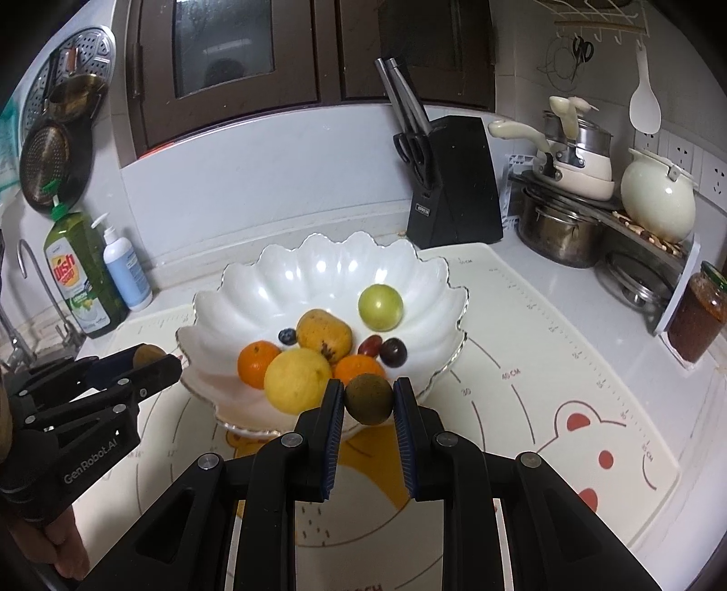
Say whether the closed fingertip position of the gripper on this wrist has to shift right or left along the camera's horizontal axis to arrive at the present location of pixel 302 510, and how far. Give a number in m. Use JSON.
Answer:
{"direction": "left", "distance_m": 0.050}

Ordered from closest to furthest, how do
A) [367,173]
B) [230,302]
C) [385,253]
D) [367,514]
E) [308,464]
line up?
[308,464] → [367,514] → [230,302] → [385,253] → [367,173]

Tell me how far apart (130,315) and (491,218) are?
2.233 ft

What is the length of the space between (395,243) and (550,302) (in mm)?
241

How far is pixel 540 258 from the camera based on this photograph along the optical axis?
1.466 ft

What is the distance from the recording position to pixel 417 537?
0.15 meters

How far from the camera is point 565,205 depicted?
366mm

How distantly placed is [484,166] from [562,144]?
0.17 metres

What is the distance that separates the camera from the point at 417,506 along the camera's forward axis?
0.557 ft

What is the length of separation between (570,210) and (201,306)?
0.57 m

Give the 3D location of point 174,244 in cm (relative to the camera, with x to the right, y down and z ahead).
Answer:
(-35.3, -12.4, 41.3)

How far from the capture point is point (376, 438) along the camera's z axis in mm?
220

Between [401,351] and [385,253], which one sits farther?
[385,253]

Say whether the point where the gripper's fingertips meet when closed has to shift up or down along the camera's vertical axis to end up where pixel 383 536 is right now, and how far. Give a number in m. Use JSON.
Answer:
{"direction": "down", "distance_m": 0.123}

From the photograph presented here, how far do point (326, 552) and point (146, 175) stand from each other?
55.8 cm

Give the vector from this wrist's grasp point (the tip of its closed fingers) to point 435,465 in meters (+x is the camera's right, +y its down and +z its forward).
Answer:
(0.018, 0.006, -0.061)

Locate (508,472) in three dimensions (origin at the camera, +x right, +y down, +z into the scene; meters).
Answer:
(0.040, 0.045, 0.062)

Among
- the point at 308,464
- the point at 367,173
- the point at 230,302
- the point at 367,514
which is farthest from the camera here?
the point at 367,173

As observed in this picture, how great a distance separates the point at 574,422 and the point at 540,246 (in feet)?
1.17

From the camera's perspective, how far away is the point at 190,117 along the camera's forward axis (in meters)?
0.34

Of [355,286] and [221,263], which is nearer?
[355,286]

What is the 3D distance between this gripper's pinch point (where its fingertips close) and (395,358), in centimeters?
12.8

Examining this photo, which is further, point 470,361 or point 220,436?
point 470,361

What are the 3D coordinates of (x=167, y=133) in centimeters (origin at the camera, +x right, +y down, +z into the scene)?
(-36.7, -32.9, 33.5)

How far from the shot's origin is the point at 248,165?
38.4 centimetres

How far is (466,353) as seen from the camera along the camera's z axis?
28.5 cm

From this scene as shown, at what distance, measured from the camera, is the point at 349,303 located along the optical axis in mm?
349
